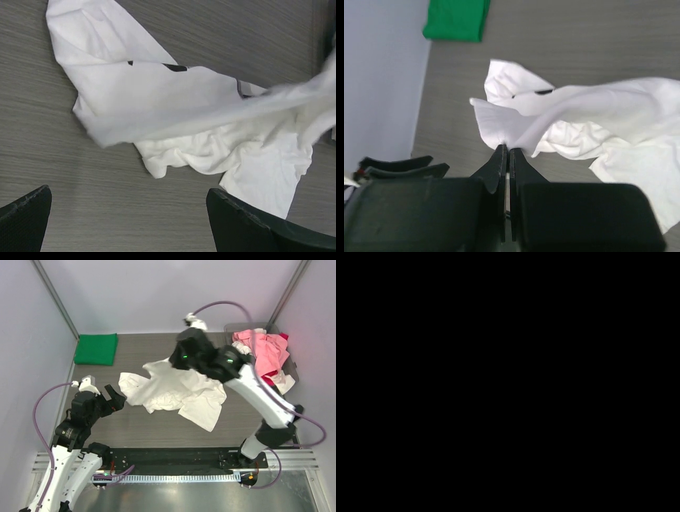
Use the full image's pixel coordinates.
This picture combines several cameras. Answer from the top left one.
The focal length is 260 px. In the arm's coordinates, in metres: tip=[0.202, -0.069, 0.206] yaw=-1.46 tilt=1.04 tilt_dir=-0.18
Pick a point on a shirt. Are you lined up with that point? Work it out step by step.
Shirt: at (189, 113)
Where the gripper would land if it went straight down: (62, 188)
Offset right in the image ≈ 0.190 m
Offset up in the image ≈ 0.117 m
Image right, in the arm's axes = (cos(yaw), sin(yaw)) = (cos(-1.46), sin(-1.46)) = (0.111, -0.994)
Image up, in the arm's axes = (-sin(yaw), cos(yaw)) = (0.994, 0.111)
Move = offset right × image right + offset up × image up = 0.190 × (0.111, -0.994) + 0.117 × (0.994, 0.111) = (0.137, -0.176) m
Target = tip + move = (0.202, -0.069) + (0.137, -0.176) = (0.339, -0.245) m
Length of the move = √(0.137² + (-0.176)²) = 0.223 m
Lined up (within 0.02 m)? 0.223 ≥ 0.02, so no
